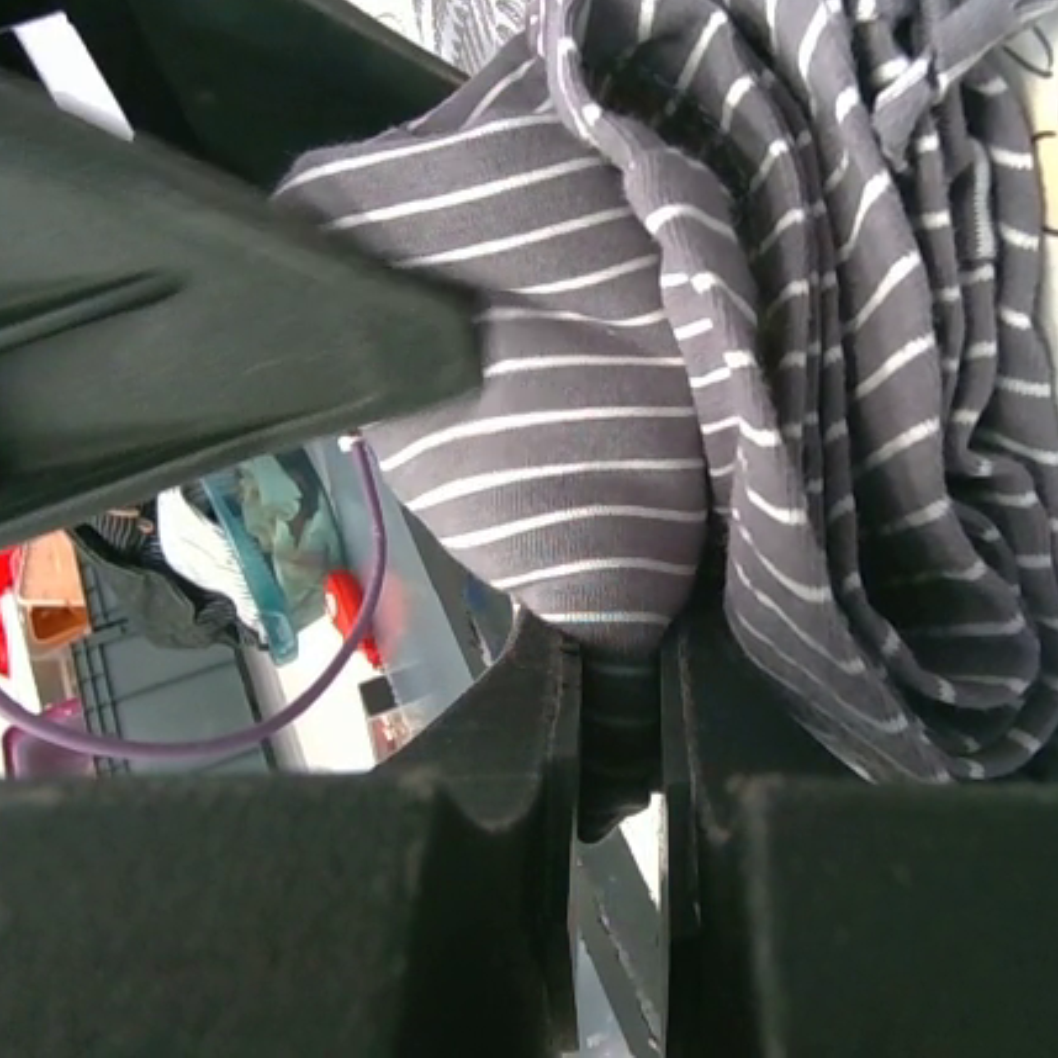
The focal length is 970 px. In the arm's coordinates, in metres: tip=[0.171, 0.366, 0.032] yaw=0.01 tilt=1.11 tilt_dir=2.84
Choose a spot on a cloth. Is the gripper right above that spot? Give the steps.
Cloth: at (733, 200)
Where the gripper would land: (731, 567)
Error right in the picture ≈ 0.018 m
Error up in the picture ≈ 0.067 m
Picture right, in the arm's axes = (cos(yaw), sin(yaw)) = (cos(0.01), sin(0.01)) = (1.000, 0.010)
Picture up, in the arm's axes = (-sin(yaw), cos(yaw)) = (-0.010, 1.000)
Move = error right * picture right + error up * picture up = 0.018 * (1.000, 0.010) + 0.067 * (-0.010, 1.000) = (0.017, 0.067) m
New position = tip + move = (0.171, 0.366) + (0.017, 0.067) = (0.188, 0.433) m
Length of the move = sqrt(0.017^2 + 0.067^2) = 0.069 m
Lined up (within 0.02 m)? 0.069 >= 0.02, so no
